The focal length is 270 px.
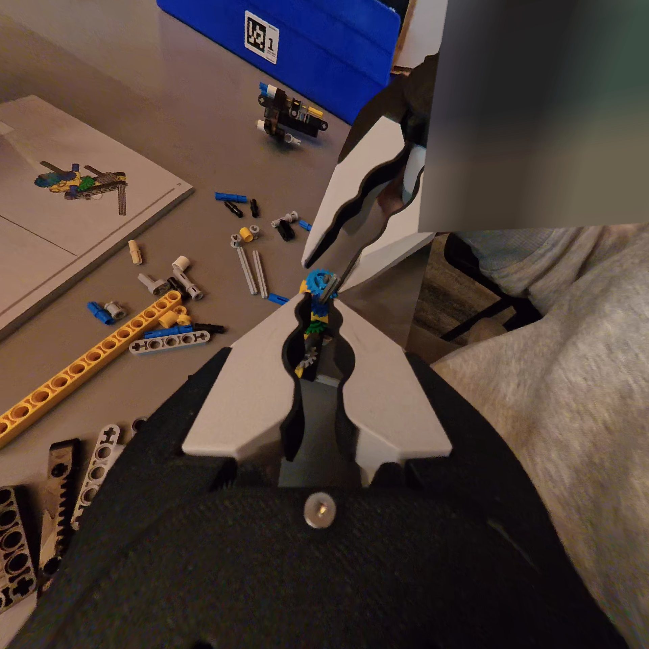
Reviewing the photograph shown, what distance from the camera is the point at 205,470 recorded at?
60mm

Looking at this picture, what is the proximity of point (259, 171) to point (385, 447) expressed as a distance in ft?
0.85

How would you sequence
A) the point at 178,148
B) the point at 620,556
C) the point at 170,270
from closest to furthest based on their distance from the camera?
the point at 620,556 < the point at 170,270 < the point at 178,148

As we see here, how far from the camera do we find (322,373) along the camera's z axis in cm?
17.6

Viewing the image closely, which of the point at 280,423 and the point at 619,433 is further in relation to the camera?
the point at 619,433

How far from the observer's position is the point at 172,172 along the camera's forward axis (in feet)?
0.69

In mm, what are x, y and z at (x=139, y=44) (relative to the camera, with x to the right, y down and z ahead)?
(-185, -281, 273)

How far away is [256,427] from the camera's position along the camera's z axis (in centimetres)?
6.9

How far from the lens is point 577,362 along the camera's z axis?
12.9 centimetres

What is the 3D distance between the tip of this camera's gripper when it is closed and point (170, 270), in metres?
0.10

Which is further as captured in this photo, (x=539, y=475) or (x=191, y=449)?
(x=539, y=475)

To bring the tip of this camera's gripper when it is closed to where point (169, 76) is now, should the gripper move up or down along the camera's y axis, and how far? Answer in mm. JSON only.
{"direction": "up", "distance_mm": 227}

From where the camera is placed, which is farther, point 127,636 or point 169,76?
point 169,76

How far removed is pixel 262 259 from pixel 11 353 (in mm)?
141

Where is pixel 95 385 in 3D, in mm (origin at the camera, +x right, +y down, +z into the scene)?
(-113, 30, 134)

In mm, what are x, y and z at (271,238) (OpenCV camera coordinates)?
(-42, -68, 215)

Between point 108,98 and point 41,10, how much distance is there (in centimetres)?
12.6

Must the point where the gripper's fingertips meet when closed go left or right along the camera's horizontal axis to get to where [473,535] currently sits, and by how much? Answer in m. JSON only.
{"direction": "right", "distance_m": 0.026}

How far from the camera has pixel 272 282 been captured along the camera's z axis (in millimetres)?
197

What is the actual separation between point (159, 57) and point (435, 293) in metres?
1.24

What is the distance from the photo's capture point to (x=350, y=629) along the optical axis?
0.04 m

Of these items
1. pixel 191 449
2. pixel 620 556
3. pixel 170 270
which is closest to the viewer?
pixel 191 449

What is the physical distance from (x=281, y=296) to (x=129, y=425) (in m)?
0.11

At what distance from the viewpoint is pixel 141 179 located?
195 millimetres

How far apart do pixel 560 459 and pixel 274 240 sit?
219 millimetres

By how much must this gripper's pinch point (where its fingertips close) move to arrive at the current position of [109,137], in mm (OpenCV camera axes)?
(-160, -125, 50)

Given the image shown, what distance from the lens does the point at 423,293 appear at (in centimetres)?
126.5
